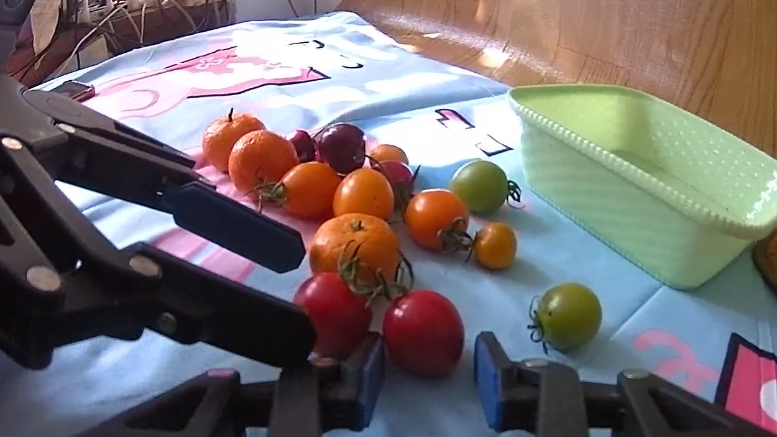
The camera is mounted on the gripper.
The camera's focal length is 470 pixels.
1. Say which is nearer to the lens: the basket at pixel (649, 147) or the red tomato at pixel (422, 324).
The red tomato
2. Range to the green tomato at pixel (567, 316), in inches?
6.5 inches
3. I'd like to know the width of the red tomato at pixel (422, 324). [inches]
1.0 inches
